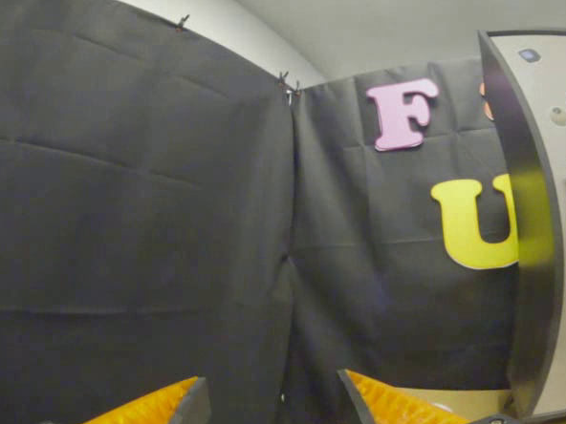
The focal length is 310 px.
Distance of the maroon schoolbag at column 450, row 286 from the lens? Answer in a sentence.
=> I'd need a view that shows the maroon schoolbag, and this one doesn't.
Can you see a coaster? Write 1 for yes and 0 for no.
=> 0
Estimate the true distance between the black cloth wall at column 64, row 240 and the point at column 67, row 352. Tell me briefly.
=> Looks like 27.7 centimeters.
I want to know how far the point at column 243, row 335 is from the camera. Tell me briefly.
=> Around 87.4 centimeters.
does the point at column 381, row 226 sit closer to the lens than the point at column 508, row 262 does
Write 1 for yes and 0 for no.
=> 0
